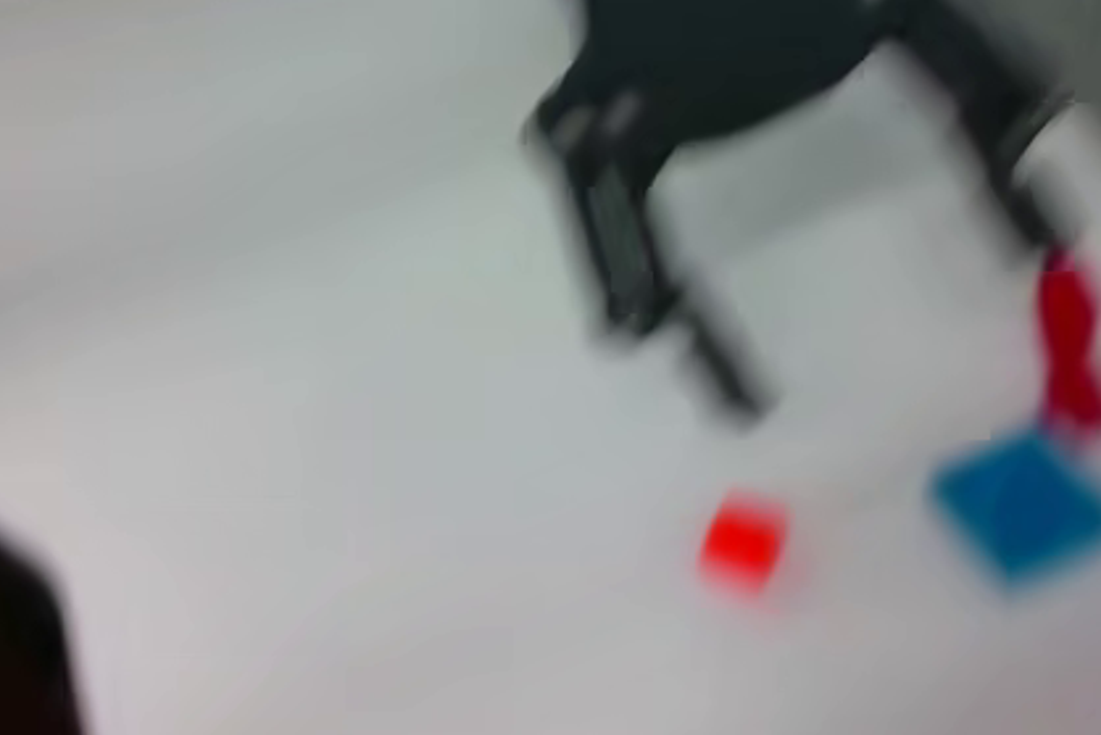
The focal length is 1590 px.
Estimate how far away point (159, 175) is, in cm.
55.3
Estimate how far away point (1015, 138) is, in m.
0.373
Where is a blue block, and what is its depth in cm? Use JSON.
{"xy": [1025, 507], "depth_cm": 37.3}
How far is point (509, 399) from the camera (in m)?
0.446
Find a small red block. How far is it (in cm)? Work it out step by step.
Position in the image: (746, 536)
Opposite edges: (709, 523), (780, 557)
Size in pixels = √((780 - 709)² + (557 - 523)²) = 79 px
Actual size ≈ 1.9 cm
Depth = focal length · actual size / size in pixels = 1590 · 1.9 / 79 = 38.2 cm
